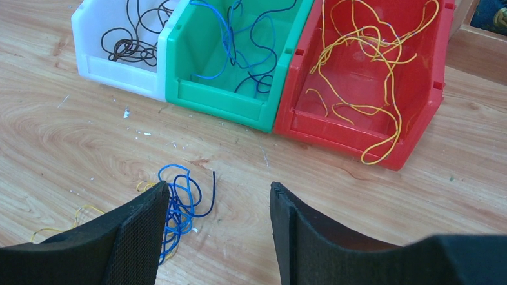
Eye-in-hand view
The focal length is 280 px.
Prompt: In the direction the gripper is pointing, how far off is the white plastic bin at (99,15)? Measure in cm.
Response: 24.7

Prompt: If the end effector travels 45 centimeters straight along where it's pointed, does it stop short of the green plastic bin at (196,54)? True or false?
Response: False.

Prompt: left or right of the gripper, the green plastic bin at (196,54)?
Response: left

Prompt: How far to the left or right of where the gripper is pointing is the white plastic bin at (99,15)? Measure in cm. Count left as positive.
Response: 14.8

